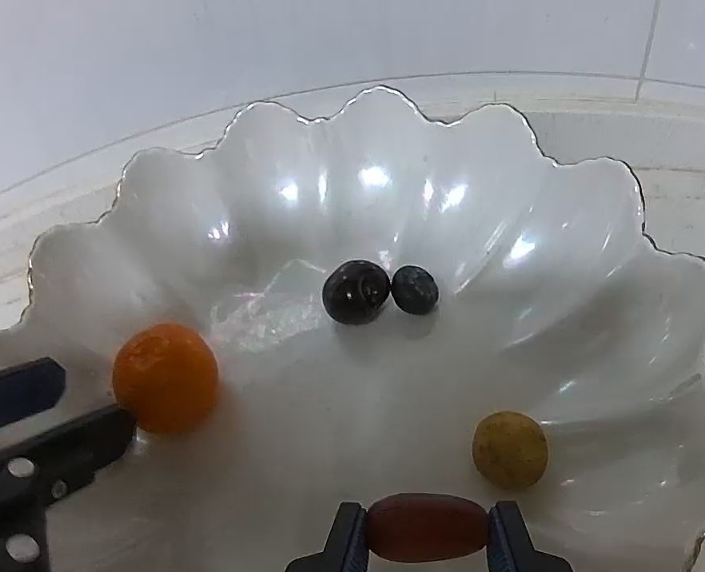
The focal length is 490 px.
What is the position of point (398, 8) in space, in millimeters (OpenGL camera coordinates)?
(18, 147, -228)

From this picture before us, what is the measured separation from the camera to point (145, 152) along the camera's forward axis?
8.77 inches

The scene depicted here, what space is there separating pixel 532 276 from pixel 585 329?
34 mm

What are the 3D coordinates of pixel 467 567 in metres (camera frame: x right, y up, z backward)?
(0.035, -0.090, -0.137)

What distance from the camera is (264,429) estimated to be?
0.187 meters

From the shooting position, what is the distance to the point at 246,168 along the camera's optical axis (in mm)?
238

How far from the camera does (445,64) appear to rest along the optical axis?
25.3 cm

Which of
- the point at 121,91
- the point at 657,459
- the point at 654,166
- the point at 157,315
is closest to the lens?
the point at 657,459

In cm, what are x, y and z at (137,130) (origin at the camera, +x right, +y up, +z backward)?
(-13.0, 9.7, -26.7)

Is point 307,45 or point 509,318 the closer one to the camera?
point 509,318

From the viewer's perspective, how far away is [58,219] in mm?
287

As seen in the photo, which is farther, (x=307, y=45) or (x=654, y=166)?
(x=654, y=166)

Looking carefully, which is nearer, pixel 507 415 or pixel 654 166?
pixel 507 415

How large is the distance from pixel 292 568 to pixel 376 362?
119 mm

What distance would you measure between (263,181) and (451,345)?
0.122 m

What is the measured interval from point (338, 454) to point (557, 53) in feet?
0.793

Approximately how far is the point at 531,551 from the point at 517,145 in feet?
0.557

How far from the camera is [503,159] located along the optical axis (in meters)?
0.206

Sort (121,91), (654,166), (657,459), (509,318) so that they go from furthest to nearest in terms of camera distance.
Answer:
(654,166)
(121,91)
(509,318)
(657,459)

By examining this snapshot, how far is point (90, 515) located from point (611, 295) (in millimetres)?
213

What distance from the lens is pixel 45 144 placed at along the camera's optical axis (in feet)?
0.854

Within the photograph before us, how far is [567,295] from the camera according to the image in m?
0.179

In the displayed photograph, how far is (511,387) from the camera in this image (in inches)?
7.00
